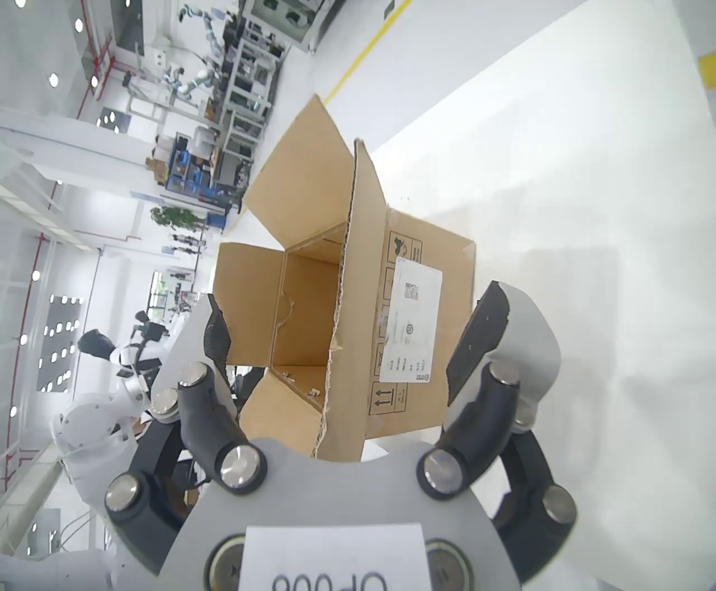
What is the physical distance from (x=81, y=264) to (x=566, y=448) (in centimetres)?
790.6

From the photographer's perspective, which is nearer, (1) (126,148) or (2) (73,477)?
(2) (73,477)

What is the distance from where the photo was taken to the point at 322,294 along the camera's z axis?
55.4cm

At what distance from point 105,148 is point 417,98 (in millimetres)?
5604

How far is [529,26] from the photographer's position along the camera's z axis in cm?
103.7

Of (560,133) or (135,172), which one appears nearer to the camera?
(560,133)

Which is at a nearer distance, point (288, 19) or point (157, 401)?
point (157, 401)

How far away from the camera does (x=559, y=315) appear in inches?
10.02

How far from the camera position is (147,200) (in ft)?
16.016

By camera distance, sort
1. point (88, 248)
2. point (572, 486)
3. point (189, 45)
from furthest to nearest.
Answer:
point (88, 248), point (189, 45), point (572, 486)

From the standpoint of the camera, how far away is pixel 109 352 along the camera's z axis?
171.7 centimetres

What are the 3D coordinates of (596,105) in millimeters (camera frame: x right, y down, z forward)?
(260, -190, 249)

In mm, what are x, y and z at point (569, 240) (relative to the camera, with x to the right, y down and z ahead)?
(226, -48, 258)

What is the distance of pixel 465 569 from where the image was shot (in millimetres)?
45

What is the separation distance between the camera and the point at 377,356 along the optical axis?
26.1cm

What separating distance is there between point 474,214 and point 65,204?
25.389ft

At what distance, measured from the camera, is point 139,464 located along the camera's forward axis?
0.070 m

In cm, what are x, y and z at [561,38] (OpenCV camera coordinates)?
(26.1, -30.2, 28.4)

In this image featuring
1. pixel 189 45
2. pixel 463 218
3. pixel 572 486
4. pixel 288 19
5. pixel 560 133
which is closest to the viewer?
pixel 572 486

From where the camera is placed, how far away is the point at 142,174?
15.435 feet

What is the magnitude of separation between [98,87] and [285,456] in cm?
809.7

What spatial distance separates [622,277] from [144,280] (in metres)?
7.425

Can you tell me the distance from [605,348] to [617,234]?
0.342 feet
